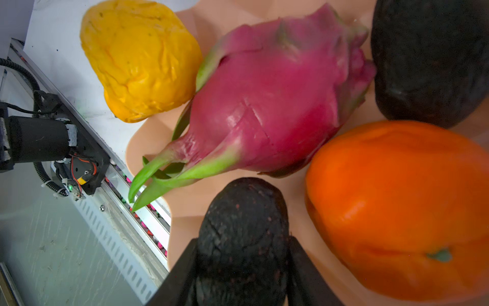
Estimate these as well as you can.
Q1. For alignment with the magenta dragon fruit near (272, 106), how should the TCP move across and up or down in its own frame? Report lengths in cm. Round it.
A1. 2 centimetres to the right / 7 centimetres up

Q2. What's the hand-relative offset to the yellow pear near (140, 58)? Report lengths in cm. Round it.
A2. 5 centimetres to the left / 9 centimetres up / 4 centimetres forward

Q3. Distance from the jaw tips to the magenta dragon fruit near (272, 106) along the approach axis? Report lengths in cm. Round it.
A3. 2 centimetres

